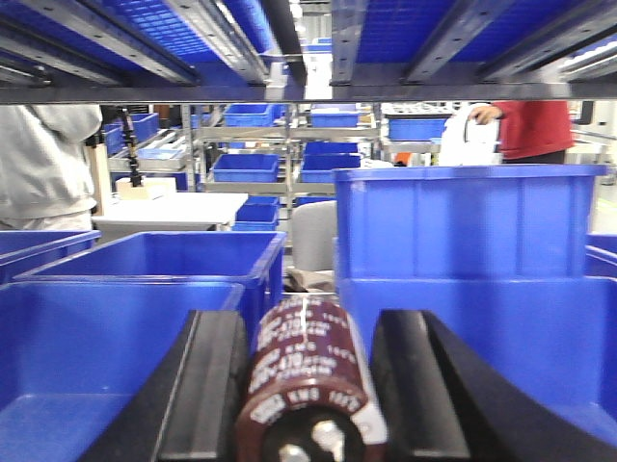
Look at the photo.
Estimate depth: the spot at x=564, y=176. Answer in a sentence.
Answer: I'd say 24.0 in.
Estimate how far the open blue bin located at x=126, y=288 lies from the taller blue bin located at x=463, y=221 in the physical scene. Tell me briefly.
Answer: Around 17.6 in, point to point.
From the viewpoint of this shot, is the spot at x=50, y=345 under 50 in away? Reply YES or NO.
Answer: YES
Need depth of the open blue bin located at x=126, y=288 from the camera. Answer in a sentence.
Answer: Its depth is about 24.6 in.
Please estimate how far the spot at x=98, y=175 lies from the spot at x=281, y=372. Tell me briefly.
Answer: Estimated: 74.6 in.
